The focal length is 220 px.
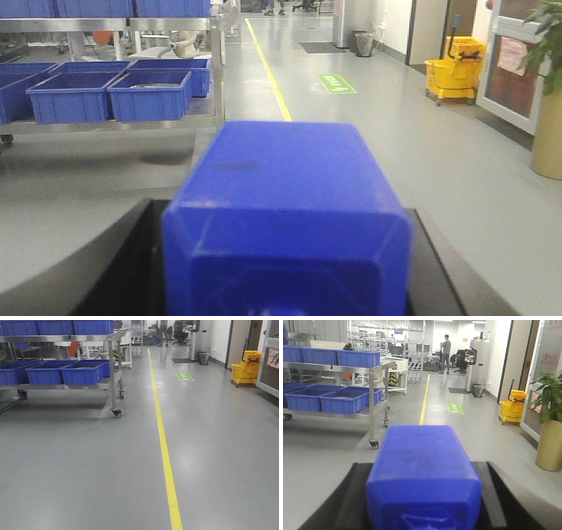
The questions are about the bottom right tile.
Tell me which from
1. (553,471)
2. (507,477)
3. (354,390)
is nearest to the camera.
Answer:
(507,477)

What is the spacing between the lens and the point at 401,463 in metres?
0.083

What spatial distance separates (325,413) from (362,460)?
0.589 meters

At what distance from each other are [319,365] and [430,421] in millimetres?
1644

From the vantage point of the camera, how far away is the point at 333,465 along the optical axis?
1957 millimetres

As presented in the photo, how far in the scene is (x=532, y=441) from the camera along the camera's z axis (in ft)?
8.870

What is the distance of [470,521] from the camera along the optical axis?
0.238 feet

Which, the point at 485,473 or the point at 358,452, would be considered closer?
the point at 485,473

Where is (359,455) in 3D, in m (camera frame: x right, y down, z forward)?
(-0.606, 0.368, 2.133)

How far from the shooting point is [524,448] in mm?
2516

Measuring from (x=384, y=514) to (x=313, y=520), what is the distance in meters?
0.023

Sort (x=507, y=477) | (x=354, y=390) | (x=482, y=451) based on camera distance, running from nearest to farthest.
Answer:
(x=507, y=477) < (x=482, y=451) < (x=354, y=390)

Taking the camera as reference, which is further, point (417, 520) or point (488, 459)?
point (488, 459)

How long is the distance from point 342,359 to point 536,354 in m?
2.240

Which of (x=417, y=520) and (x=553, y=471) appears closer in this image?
(x=417, y=520)

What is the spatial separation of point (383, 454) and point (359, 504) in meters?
0.021

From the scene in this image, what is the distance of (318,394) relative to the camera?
2582mm

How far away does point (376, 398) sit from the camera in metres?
2.601

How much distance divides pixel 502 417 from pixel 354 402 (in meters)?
2.162

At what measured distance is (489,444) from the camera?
8.410 ft

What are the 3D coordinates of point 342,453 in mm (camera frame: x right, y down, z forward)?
(-771, 351, 2166)

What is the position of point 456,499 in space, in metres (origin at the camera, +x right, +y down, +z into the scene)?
(0.011, 0.025, 0.069)

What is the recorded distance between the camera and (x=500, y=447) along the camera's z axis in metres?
2.492
